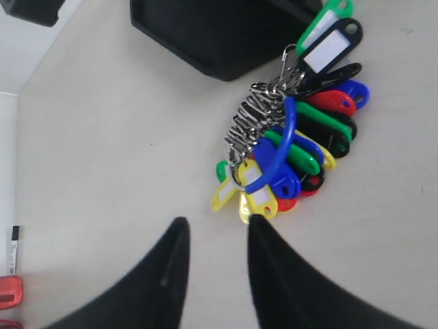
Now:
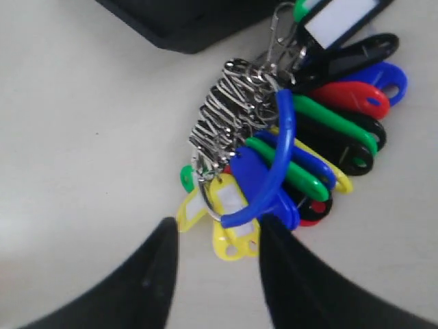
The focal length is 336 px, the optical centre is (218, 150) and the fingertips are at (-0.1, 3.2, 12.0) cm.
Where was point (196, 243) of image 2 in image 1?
[225, 223]
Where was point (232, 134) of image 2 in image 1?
[255, 132]
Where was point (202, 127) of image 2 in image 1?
[234, 130]
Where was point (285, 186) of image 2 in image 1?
[291, 166]
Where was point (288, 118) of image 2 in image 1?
[291, 114]
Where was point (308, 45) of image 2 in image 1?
[306, 71]
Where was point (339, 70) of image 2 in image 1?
[325, 85]
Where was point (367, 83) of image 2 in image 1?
[341, 91]
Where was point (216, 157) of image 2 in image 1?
[244, 149]
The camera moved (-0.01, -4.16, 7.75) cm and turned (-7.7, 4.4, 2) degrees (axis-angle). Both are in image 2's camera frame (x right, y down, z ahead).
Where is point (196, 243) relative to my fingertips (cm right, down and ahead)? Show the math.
Same point in image 1: (225, 223)
Lens distortion: small
With the camera's turn undone = (225, 223) rotated by (7.7, -4.4, -2) degrees = (201, 177)
Shift in y = 177 − 243 = -66 px
Pixels from centre = 177 − 150 = 27 px
Depth = (focal length × move down − pixels from centre × move ahead) ÷ shift = (336 × (-4.16) − 27 × 7.75) ÷ (-66) = (-1397.76 − 209.25) ÷ (-66) = -1607.01 ÷ (-66) = 24.3 cm
Right of the camera = (x − centre x) × depth ÷ focal length = (196 − 218) × 24.3 ÷ 336 = -1.6 cm
Down from the camera = (y − centre y) × depth ÷ focal length = (243 − 150) × 24.3 ÷ 336 = 6.7 cm
Offset = (right, down, depth) − fingertips = (-1.6, 6.7, 24.3) − (-0.1, 3.2, 12.0) = (-1.5, 3.5, 12.3) cm
Between the fingers? no
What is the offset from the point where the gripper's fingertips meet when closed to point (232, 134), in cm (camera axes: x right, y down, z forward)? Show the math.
Same point in image 1: (255, 132)
Lens distortion: small
With the camera's turn undone = (255, 132) rotated by (7.7, -4.4, -2) degrees = (228, 85)
Shift in y = 85 − 134 = -49 px
Pixels from centre = 85 − 150 = -65 px
Depth = (focal length × move down − pixels from centre × move ahead) ÷ shift = (336 × (-4.16) − (-65) × 7.75) ÷ (-49) = (-1397.76 − (-503.75)) ÷ (-49) = -894.01 ÷ (-49) = 18.2 cm
Right of the camera = (x − centre x) × depth ÷ focal length = (232 − 218) × 18.2 ÷ 336 = 0.8 cm
Down from the camera = (y − centre y) × depth ÷ focal length = (134 − 150) × 18.2 ÷ 336 = -0.9 cm
Offset = (right, down, depth) − fingertips = (0.8, -0.9, 18.2) − (-0.1, 3.2, 12.0) = (0.9, -4.1, 6.2) cm
Between the fingers? no
